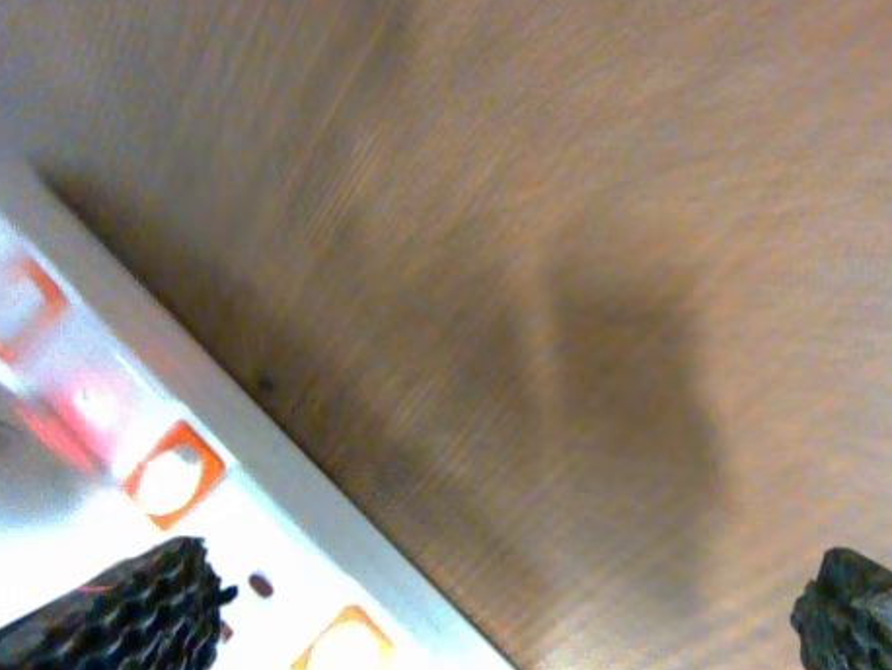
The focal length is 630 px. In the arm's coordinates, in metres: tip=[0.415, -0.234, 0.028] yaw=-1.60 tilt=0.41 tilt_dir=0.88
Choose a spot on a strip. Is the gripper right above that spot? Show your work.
Strip: at (74, 415)
Going straight down, the gripper lands at: (577, 479)
Error right in the image ≈ -0.108 m
Error up in the image ≈ 0.010 m
Image right, in the arm's axes = (cos(yaw), sin(yaw)) = (cos(-1.60), sin(-1.60)) = (-0.029, -1.000)
Image up, in the arm's axes = (-sin(yaw), cos(yaw)) = (1.000, -0.029)
Move = error right * image right + error up * image up = -0.108 * (-0.029, -1.000) + 0.010 * (1.000, -0.029) = (0.013, 0.108) m
Goal = tip + move = (0.415, -0.234) + (0.013, 0.108) = (0.428, -0.126) m
Distance to move = sqrt(0.013^2 + 0.108^2) = 0.109 m
Lined up (within 0.02 m)? 0.109 >= 0.02, so no
